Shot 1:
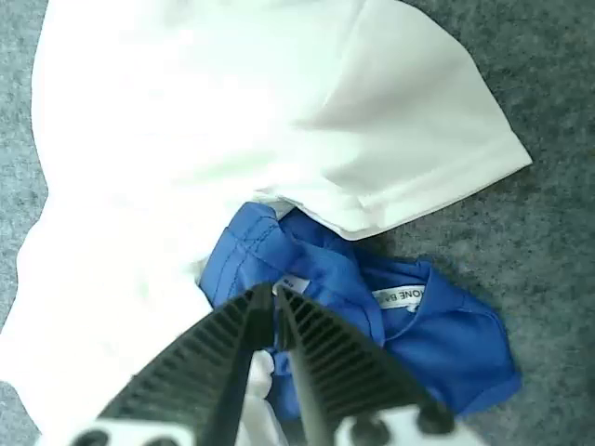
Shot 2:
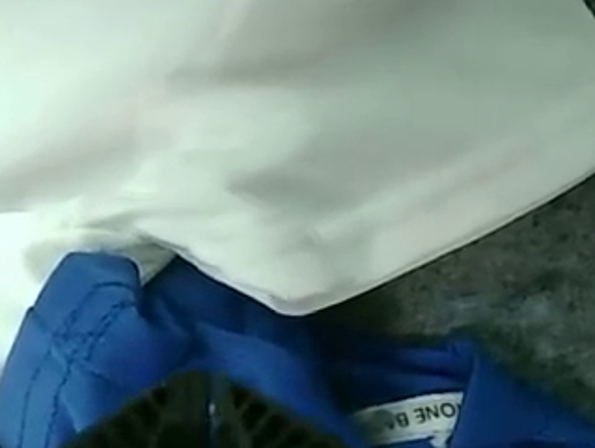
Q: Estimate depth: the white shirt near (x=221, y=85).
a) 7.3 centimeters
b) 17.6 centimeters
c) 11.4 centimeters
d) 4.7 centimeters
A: b) 17.6 centimeters
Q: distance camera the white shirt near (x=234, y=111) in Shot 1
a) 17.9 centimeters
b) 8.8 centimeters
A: a) 17.9 centimeters
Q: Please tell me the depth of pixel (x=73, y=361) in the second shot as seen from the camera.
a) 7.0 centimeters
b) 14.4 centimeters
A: b) 14.4 centimeters
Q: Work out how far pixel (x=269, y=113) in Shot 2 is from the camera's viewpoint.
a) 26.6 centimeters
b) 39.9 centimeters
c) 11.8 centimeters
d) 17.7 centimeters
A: d) 17.7 centimeters
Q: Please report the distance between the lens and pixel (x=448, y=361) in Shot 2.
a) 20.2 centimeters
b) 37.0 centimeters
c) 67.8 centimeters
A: a) 20.2 centimeters
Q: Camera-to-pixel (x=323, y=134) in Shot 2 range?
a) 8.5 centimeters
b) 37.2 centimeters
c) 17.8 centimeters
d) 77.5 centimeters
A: c) 17.8 centimeters
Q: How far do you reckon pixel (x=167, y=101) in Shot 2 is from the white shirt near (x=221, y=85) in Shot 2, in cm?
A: 1.2 centimeters
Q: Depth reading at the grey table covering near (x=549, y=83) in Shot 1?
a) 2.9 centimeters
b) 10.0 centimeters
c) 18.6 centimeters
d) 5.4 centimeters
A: c) 18.6 centimeters
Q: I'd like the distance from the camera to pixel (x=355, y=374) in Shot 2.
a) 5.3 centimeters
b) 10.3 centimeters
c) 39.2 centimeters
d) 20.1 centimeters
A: d) 20.1 centimeters
